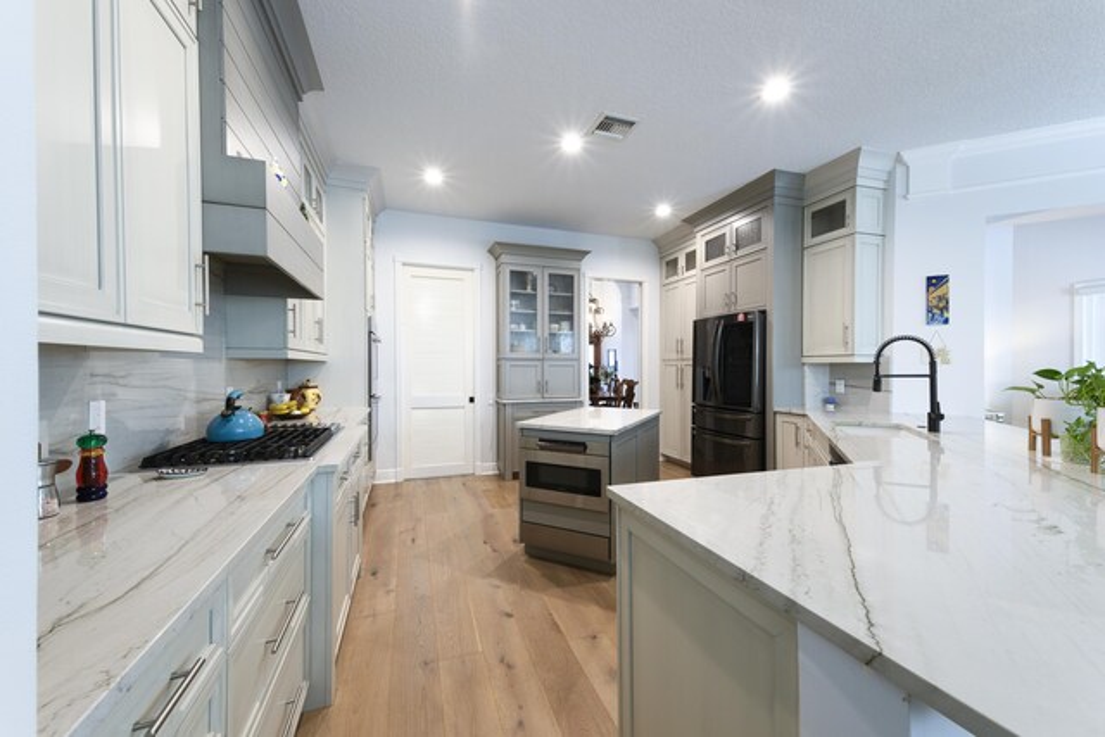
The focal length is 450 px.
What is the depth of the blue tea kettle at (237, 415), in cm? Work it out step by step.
Opposite edges: (205, 429), (265, 429)
Real size ≈ 24.0 cm
Size in the image = 265 − 205 = 60 px
Depth = focal length × real size ÷ size in the image = 450 × 24.0 ÷ 60 = 180.0 cm
